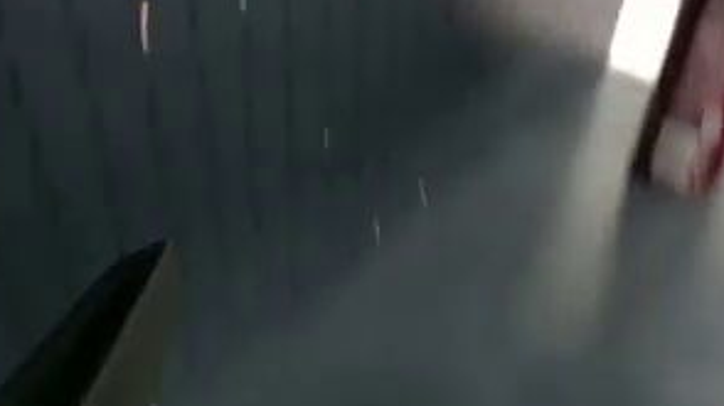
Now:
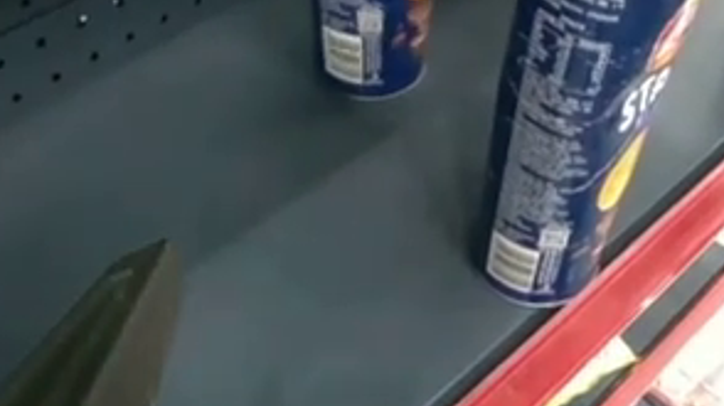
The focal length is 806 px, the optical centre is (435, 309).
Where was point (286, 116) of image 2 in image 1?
out of view
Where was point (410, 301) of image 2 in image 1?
out of view
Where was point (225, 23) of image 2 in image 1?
[226, 386]
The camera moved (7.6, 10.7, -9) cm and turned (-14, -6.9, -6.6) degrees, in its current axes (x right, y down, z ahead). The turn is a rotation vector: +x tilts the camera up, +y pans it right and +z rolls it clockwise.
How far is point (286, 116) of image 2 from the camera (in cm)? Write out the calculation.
Same point in image 1: out of view, so can't triangulate
Depth by eye ≈ 46.5 cm
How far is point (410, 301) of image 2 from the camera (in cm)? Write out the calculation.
Same point in image 1: out of view, so can't triangulate
Depth by eye ≈ 40.9 cm
